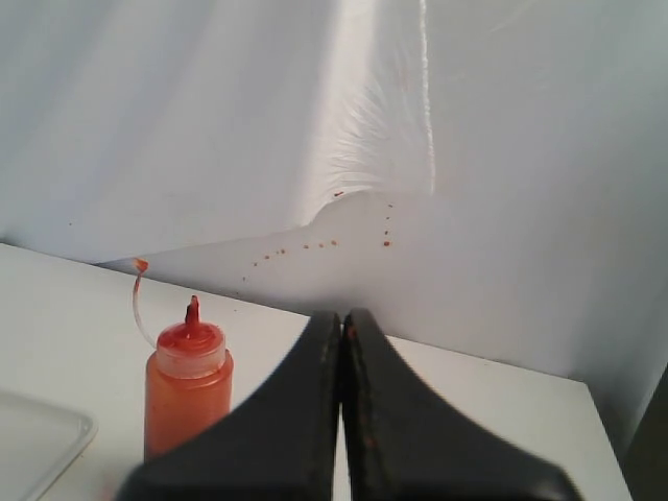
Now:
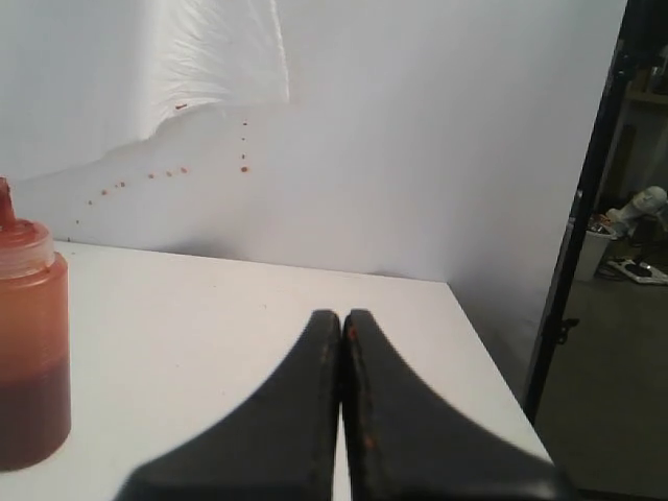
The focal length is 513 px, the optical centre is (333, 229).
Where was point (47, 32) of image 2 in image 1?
[237, 129]
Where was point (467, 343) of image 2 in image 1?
[601, 463]
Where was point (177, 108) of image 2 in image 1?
[335, 195]
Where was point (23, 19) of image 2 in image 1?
[220, 118]
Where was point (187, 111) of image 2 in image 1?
[343, 197]
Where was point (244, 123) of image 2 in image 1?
[390, 205]
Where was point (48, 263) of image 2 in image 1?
[220, 365]
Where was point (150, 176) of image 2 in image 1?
[305, 247]
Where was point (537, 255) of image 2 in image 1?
out of view
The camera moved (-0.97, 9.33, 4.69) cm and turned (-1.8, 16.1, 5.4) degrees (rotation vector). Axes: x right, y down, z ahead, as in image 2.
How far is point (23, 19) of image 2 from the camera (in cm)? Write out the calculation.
Same point in image 1: (220, 118)
Lens distortion: small
Without the rotation = (220, 118) rotated by (1.8, -16.1, -5.4) degrees = (40, 107)
Shift in y = 107 - 19 = 88 px
Pixels from centre = 107 - 229 = -122 px
Depth = (focal length * move down - pixels from centre * move ahead) / shift = (513 * 9.33 - (-122) * 4.69) / 88 = (4786.29 - (-572.18)) / 88 = 5358.47 / 88 = 60.9 cm
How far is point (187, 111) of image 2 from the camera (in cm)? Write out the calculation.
Same point in image 1: (343, 197)
Lens distortion: small
Without the rotation = (343, 197) rotated by (1.8, -16.1, -5.4) degrees = (192, 185)
Shift in y = 185 - 111 = 74 px
Pixels from centre = 185 - 229 = -44 px
Depth = (focal length * move down - pixels from centre * move ahead) / shift = (513 * 9.33 - (-44) * 4.69) / 74 = (4786.29 - (-206.36)) / 74 = 4992.65 / 74 = 67.5 cm
